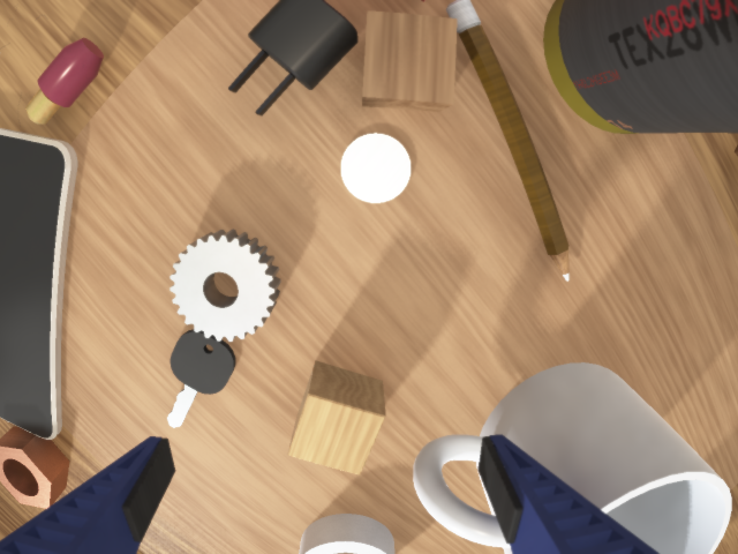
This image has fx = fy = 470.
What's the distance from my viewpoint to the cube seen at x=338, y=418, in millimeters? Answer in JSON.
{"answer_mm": 158}
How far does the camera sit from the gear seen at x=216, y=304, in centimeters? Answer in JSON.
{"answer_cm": 16.4}
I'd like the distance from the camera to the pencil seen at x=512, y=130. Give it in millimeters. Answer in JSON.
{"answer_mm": 153}
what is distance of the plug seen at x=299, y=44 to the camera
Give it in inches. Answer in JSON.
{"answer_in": 5.2}
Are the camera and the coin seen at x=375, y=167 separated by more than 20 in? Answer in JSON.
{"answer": false}
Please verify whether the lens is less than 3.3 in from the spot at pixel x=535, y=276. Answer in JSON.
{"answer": false}
